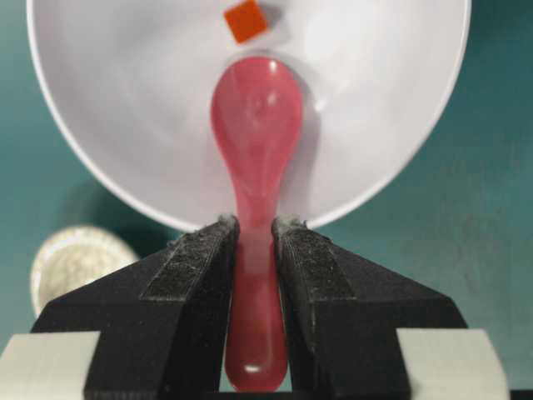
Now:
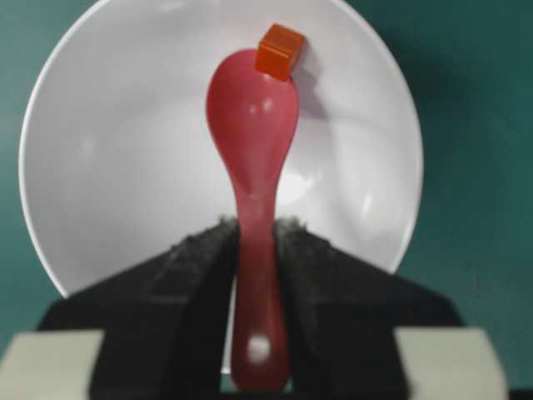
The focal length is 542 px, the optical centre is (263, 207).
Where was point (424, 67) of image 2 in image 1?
out of view
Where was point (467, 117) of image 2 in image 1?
out of view
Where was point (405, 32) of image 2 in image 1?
out of view
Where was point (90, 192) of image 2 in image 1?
[106, 56]
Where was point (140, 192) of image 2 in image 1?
[159, 61]
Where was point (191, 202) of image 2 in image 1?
[214, 73]
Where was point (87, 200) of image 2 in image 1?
[104, 64]
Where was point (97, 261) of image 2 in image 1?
[115, 128]
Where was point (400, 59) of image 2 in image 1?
out of view
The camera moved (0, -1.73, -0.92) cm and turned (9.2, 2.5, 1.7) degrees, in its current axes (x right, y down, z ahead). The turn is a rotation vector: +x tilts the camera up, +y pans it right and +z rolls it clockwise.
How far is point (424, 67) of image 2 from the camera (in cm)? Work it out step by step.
Match in image 1: out of view, so can't triangulate
Depth ≈ 25.2 cm
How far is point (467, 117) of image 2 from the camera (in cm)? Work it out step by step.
Match in image 1: out of view, so can't triangulate
Depth ≈ 25.1 cm
